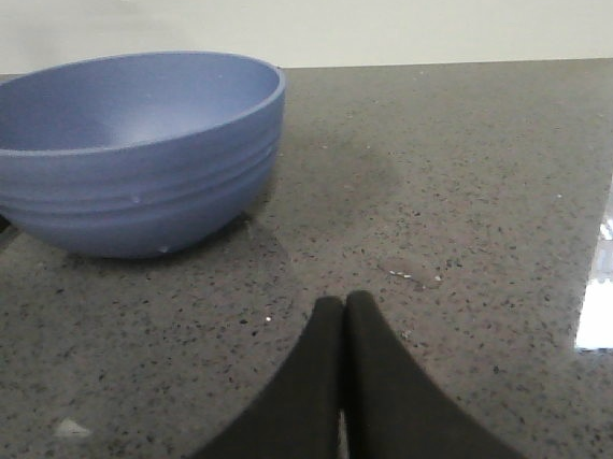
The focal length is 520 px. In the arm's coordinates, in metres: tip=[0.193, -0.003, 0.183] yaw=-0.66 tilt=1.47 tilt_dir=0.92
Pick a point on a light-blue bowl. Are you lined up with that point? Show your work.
Light-blue bowl: pixel (134, 148)
Spot straight below the gripper: below the picture
Error right in the picture ≈ -0.075 m
Error up in the picture ≈ 0.087 m
Picture right, in the arm's axes = (cos(yaw), sin(yaw)) = (cos(-0.66), sin(-0.66)) = (0.790, -0.613)
Picture up, in the arm's axes = (-sin(yaw), cos(yaw)) = (0.613, 0.790)
Move = error right × picture right + error up × picture up = -0.075 × (0.790, -0.613) + 0.087 × (0.613, 0.790) = (-0.006, 0.115) m
Goal = tip + move = (0.193, -0.003) + (-0.006, 0.115) = (0.187, 0.112) m
Distance to move = √((-0.006)² + 0.115²) = 0.115 m
Lined up (within 0.02 m)? 0.115 ≥ 0.02, so no
